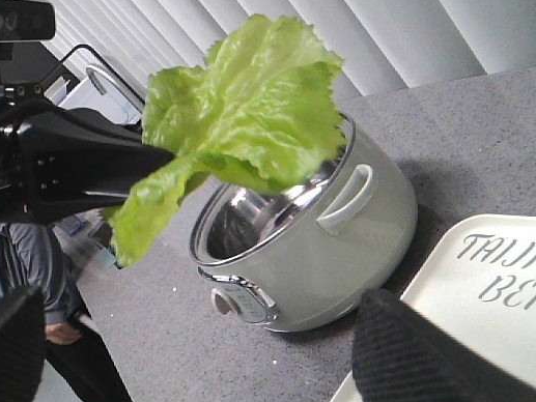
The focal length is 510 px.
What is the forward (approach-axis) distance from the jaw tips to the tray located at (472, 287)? 11.3 inches.
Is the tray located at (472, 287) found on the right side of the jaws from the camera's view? Yes.
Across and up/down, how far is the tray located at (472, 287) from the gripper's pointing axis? 9.3 inches to the right; 6.5 inches down.
